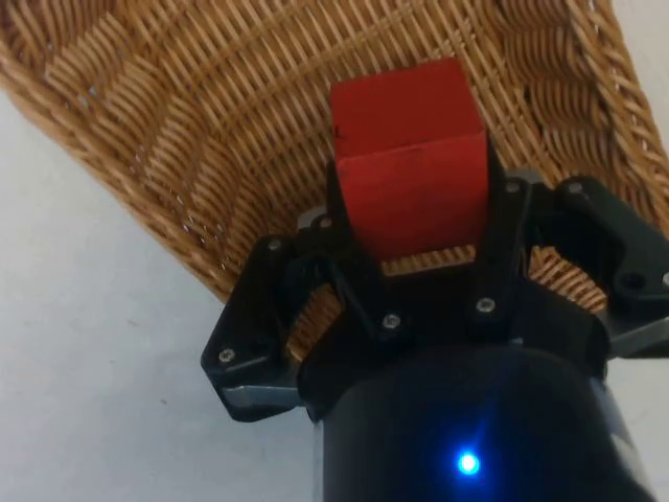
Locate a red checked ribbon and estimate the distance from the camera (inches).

Not in this picture.

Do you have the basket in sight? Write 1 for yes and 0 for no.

1

